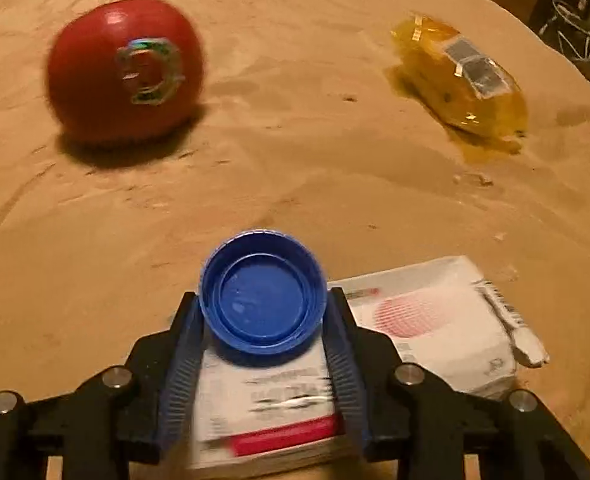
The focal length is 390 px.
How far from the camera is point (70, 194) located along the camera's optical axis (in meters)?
0.148

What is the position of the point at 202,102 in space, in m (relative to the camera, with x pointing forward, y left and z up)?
(0.197, 0.050, 0.074)

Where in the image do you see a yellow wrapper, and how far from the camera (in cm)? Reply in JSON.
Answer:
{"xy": [464, 77], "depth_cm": 19.5}

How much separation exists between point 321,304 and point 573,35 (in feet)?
3.669

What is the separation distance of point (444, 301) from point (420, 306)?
0.034 feet

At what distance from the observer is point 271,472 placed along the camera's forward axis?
0.359 ft

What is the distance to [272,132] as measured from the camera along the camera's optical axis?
0.635 feet

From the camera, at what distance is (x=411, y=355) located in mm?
121

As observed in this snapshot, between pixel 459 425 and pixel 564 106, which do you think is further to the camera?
pixel 564 106

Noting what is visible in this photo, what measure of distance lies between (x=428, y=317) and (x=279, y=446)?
0.220ft

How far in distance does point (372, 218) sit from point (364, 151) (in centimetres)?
4.3

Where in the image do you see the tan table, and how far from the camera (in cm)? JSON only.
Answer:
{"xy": [261, 185], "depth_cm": 17.2}

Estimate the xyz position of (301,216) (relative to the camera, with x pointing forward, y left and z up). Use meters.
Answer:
(0.166, -0.003, 0.010)

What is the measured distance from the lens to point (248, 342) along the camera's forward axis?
11.7 centimetres

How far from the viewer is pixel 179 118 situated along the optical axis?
0.164 m

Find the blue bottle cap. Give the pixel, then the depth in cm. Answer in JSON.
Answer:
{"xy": [263, 292], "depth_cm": 12.4}

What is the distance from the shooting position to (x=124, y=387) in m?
0.072

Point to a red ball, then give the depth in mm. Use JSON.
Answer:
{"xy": [125, 71], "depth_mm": 131}

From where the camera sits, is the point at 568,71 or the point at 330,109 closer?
the point at 330,109

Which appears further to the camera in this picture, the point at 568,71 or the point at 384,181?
the point at 568,71

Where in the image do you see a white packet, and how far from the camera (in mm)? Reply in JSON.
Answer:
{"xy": [445, 321], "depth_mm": 131}

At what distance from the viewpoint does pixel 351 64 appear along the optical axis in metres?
0.242
